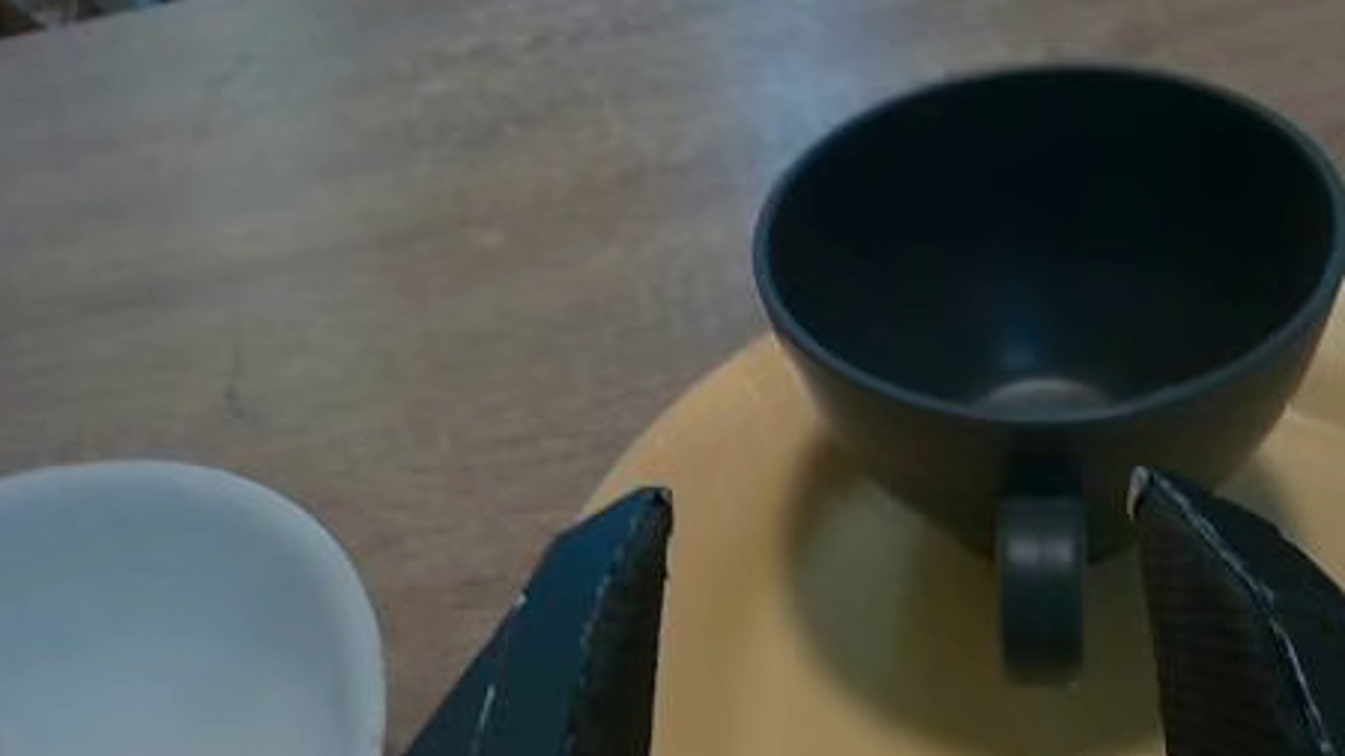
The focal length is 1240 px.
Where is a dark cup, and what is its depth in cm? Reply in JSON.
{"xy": [1053, 282], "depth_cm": 26.7}
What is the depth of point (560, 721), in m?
0.07
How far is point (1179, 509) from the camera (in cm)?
9.9
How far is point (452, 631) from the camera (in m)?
0.27
